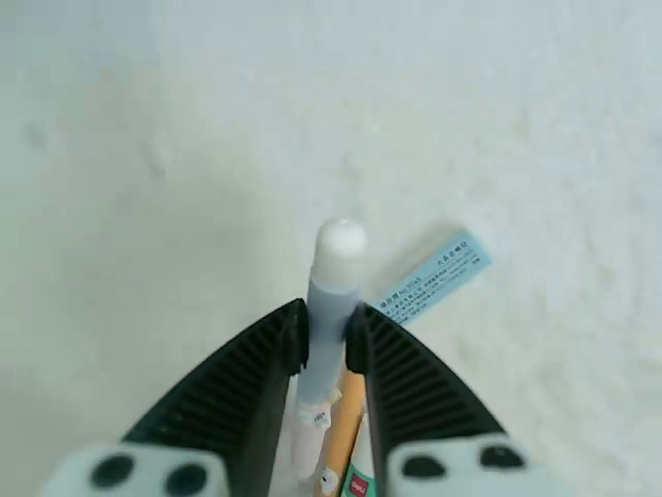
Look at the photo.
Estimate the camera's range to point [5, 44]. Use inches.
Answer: 9.3 inches
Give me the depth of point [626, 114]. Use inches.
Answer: 7.6 inches
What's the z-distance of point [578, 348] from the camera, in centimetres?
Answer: 21.0 centimetres
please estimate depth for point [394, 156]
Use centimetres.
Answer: 21.1 centimetres
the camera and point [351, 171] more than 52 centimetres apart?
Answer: No
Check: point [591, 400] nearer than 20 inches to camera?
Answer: Yes
